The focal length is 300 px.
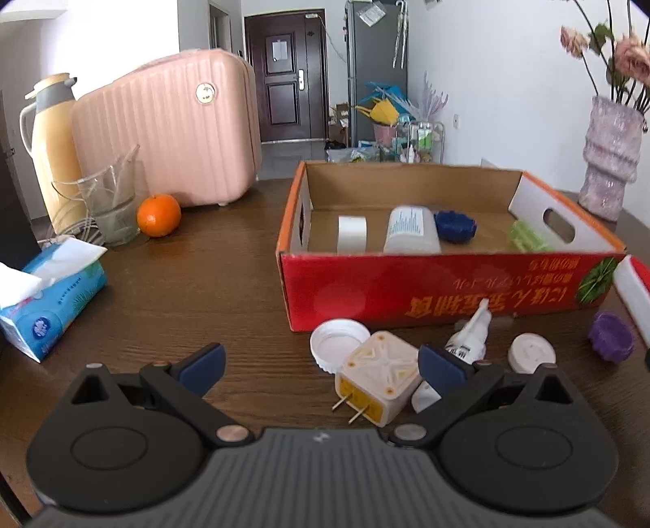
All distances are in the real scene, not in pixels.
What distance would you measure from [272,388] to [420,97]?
2590 mm

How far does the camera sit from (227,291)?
10.75 inches

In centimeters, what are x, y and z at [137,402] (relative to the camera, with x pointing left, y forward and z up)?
(6.1, 8.0, -4.3)

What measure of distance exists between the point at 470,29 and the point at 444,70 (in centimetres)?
47.8

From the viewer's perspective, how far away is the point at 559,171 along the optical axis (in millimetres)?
766

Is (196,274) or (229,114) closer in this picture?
(196,274)

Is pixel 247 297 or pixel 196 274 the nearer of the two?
pixel 247 297

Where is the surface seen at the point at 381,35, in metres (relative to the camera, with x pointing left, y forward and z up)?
(-0.542, 2.149, 2.177)

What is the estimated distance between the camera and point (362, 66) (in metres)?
2.37

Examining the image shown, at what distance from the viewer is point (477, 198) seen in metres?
0.39

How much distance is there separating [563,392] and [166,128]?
47.0 cm

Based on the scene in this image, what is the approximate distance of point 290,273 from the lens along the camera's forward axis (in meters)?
0.19

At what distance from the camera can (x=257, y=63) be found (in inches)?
144.80

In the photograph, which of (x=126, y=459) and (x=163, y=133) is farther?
(x=163, y=133)

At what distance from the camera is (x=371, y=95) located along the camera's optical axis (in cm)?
242.8

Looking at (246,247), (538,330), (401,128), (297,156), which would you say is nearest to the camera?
(538,330)

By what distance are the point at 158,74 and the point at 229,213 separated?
0.23 metres

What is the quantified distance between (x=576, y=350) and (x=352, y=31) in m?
3.01

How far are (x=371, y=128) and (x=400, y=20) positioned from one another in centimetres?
118.1

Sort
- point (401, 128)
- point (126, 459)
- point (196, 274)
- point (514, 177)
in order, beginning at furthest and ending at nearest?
1. point (401, 128)
2. point (514, 177)
3. point (196, 274)
4. point (126, 459)

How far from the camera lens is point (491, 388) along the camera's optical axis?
7.5 centimetres

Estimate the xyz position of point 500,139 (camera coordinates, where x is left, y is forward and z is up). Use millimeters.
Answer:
(-812, 1118, 597)

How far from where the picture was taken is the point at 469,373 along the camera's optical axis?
0.09 m
